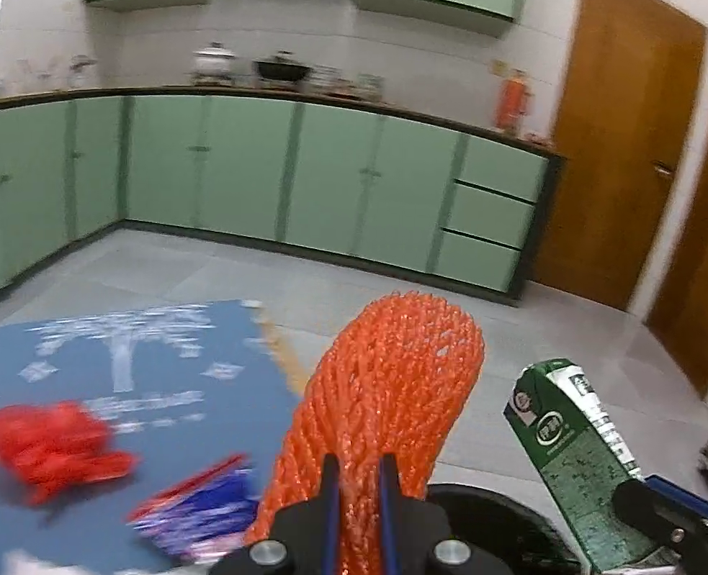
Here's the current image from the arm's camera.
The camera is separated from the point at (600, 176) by 8 ft.
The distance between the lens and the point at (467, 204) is 6 ft.
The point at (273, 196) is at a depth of 7 ft.
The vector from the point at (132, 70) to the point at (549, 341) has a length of 10 ft.
